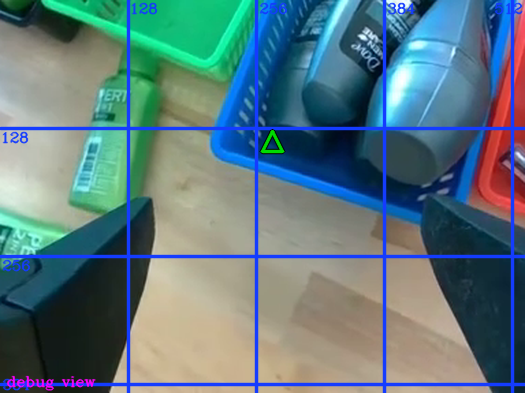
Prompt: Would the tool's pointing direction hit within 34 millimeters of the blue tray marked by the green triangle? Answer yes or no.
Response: yes

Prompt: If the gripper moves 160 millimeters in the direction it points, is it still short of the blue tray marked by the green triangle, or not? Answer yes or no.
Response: no

